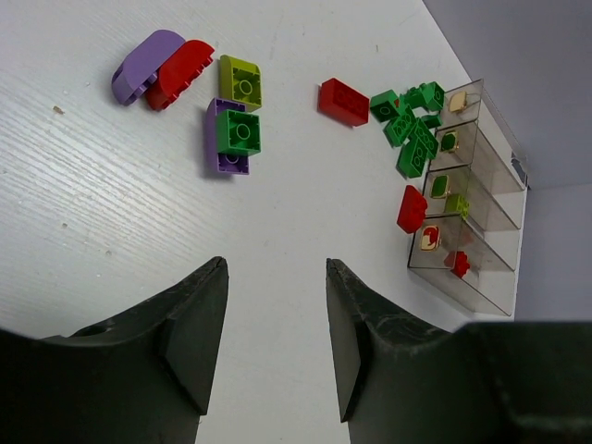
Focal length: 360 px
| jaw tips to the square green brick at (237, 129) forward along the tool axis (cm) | 16.5 |
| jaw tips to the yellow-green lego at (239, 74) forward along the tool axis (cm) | 23.0 |
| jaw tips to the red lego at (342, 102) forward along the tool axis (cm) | 28.6 |
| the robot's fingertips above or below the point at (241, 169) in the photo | below |
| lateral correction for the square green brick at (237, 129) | left |
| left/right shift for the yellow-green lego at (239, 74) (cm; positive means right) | -4.1 |
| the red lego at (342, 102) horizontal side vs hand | right |
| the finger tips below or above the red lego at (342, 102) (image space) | below |
